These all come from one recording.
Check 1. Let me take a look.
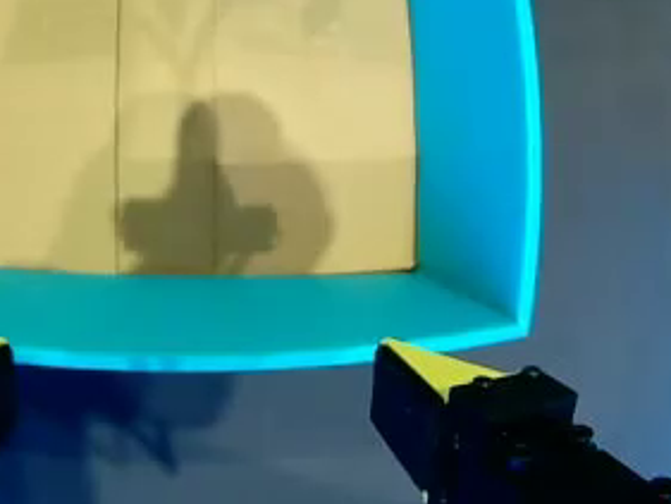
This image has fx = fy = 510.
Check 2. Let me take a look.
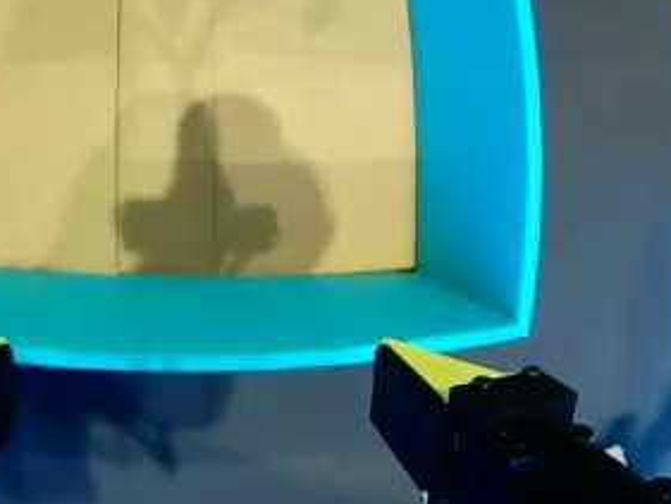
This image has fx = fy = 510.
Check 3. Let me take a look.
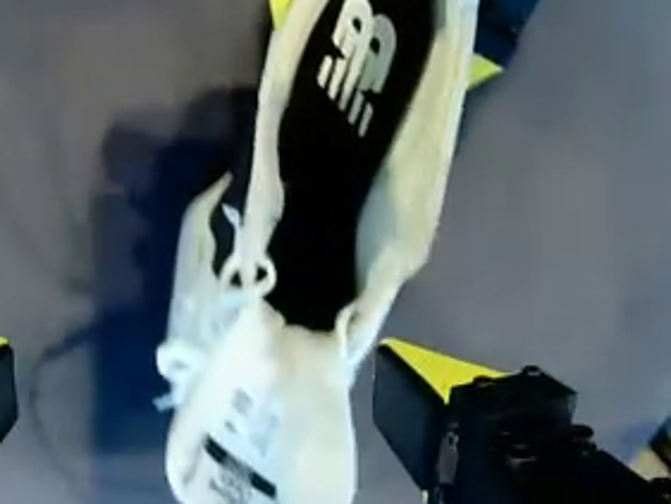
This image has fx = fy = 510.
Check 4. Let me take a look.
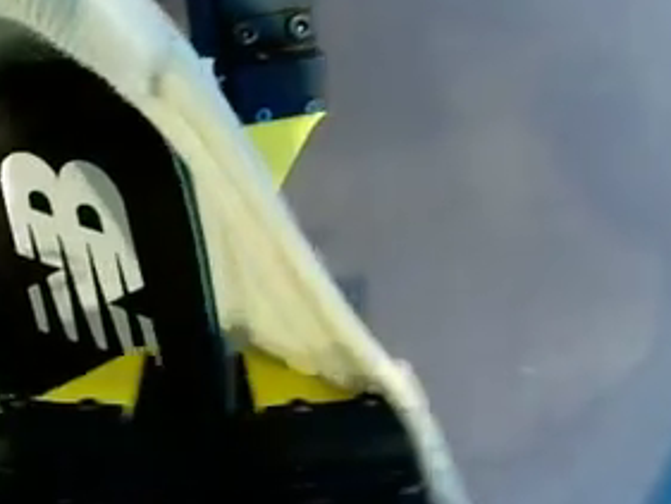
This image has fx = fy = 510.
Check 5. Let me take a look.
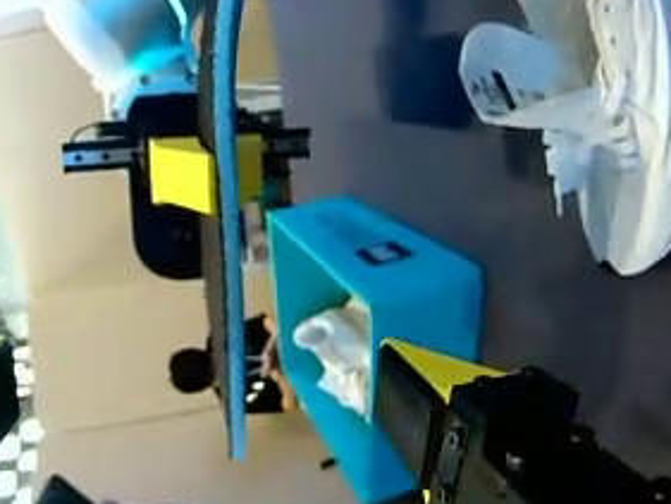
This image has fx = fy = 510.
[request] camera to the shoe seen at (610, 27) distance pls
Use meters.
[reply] approximately 0.205m
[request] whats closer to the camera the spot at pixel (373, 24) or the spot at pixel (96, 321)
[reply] the spot at pixel (373, 24)
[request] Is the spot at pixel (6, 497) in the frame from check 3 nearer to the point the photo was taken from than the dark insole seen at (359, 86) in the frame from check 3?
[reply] no
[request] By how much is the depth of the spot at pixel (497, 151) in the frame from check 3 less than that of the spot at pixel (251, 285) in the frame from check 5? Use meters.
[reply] 2.561m
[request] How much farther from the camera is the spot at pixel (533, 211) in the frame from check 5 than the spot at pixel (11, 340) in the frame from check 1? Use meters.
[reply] 0.249m
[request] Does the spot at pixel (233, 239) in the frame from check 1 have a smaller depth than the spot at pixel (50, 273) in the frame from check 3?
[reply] no
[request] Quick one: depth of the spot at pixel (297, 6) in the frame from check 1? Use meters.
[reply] approximately 0.319m
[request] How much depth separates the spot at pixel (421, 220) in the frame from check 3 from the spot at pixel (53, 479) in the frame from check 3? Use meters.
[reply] approximately 0.149m
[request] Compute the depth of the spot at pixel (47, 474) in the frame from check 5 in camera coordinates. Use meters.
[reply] approximately 1.973m
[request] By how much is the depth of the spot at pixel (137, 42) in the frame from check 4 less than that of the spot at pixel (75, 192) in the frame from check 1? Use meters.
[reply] 0.246m
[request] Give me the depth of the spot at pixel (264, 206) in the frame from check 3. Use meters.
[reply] approximately 0.181m
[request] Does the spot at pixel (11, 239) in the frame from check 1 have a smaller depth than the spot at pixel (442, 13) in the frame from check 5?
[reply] yes
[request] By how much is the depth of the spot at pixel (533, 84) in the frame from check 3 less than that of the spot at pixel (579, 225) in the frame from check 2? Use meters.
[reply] 0.160m
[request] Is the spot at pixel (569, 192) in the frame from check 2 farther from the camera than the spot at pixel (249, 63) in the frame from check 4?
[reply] yes
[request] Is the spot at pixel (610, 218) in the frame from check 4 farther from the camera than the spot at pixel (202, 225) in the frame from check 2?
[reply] no
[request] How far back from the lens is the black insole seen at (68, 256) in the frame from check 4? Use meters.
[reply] approximately 0.098m
